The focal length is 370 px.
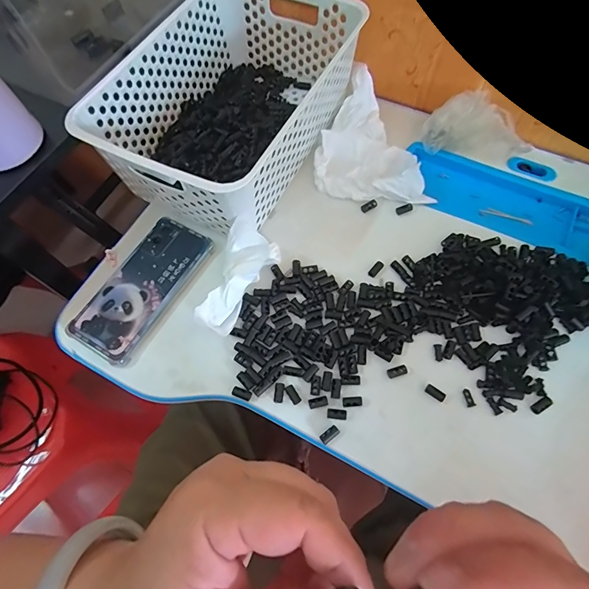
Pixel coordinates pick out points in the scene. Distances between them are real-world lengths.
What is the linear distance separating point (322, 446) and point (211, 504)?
0.711ft

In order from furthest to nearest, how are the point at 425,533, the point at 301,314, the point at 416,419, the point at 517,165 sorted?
the point at 517,165, the point at 301,314, the point at 416,419, the point at 425,533

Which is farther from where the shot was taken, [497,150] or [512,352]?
[497,150]

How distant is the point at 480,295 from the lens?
0.38 meters

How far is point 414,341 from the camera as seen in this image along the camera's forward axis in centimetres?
37.6

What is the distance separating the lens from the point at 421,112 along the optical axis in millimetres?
525

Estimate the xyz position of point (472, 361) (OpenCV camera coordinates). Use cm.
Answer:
(17.4, 6.6, 36.5)

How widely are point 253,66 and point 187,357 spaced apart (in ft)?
1.49

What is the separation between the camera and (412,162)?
0.46 m

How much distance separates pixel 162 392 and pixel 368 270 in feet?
0.81

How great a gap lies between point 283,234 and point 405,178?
160 mm

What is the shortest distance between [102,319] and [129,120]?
23.5 cm

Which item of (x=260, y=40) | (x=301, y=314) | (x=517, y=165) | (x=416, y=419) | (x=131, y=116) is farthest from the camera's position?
(x=260, y=40)

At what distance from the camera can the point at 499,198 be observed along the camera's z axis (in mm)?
481

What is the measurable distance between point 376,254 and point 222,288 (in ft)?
0.58

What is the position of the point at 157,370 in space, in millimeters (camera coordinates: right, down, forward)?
(-138, 77, 376)

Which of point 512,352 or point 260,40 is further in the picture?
point 260,40

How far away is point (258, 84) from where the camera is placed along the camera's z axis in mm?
546

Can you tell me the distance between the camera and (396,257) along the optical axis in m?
0.41

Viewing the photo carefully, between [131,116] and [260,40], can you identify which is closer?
[131,116]

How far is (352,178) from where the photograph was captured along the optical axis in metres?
0.45

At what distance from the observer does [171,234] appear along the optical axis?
428 millimetres

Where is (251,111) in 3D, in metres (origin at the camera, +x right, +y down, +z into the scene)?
(-0.057, -0.244, 0.497)
